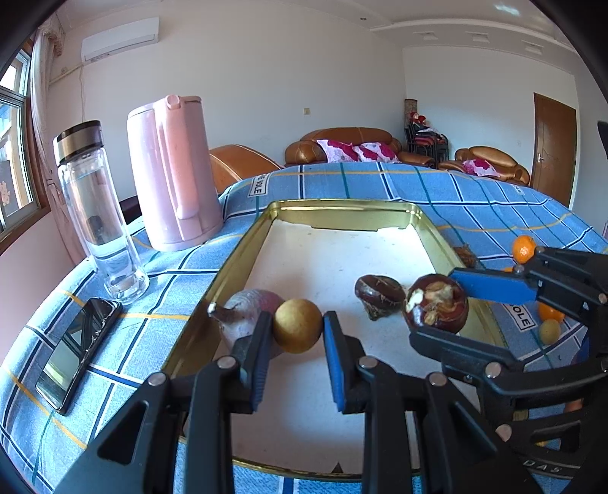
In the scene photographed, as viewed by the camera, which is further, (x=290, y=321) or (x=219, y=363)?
(x=290, y=321)

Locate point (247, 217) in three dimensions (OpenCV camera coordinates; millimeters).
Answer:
(-83, -70, 376)

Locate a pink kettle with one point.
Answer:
(173,170)

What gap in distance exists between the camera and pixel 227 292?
0.184 m

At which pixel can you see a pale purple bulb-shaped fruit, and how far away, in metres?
(248, 308), 0.136 metres

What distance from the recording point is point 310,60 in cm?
213.8

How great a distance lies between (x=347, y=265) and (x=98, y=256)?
281 millimetres

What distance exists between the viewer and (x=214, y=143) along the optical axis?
2.079 meters

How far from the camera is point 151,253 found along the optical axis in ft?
1.051

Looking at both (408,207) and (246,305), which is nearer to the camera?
(246,305)

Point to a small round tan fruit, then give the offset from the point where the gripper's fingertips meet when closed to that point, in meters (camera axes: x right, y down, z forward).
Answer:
(298, 325), offset (0.001, -0.003, -0.023)

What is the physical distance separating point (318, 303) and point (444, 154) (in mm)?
4332

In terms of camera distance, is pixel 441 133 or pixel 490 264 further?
pixel 441 133

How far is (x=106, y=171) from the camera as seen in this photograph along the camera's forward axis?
181 millimetres

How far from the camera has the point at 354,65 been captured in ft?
8.121

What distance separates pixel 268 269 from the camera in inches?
9.52

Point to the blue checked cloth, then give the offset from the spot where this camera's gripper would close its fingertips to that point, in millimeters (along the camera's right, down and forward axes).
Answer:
[475,193], offset (362, -169, 225)

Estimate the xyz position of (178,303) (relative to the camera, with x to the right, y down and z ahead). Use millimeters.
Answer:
(-124, 45, 217)

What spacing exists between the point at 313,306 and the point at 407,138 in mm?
4369

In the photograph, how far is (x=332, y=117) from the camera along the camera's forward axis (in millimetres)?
2711

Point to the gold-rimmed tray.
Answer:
(243, 243)

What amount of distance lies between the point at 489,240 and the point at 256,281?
1.148 ft
